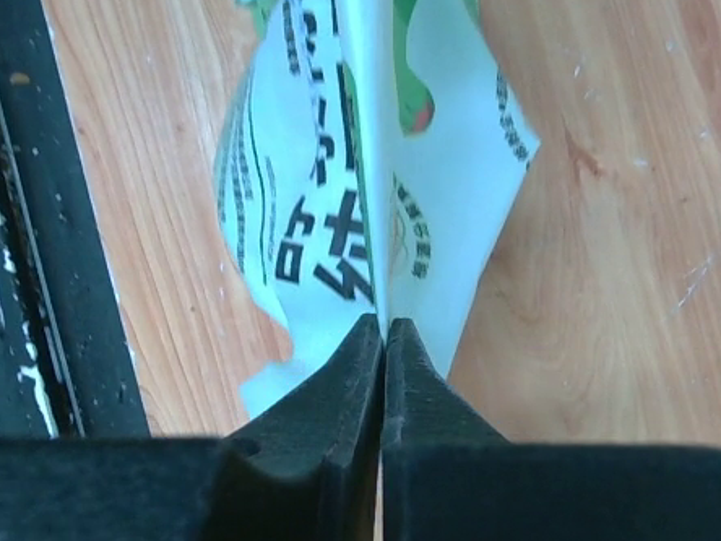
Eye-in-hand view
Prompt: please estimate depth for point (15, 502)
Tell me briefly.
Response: That's 33mm.

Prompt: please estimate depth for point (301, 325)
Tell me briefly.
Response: That's 166mm.

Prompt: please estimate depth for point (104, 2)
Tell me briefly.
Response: That's 270mm.

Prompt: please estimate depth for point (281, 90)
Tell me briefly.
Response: That's 166mm.

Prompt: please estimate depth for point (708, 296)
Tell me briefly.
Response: That's 251mm.

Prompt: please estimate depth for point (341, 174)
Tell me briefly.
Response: That's 159mm.

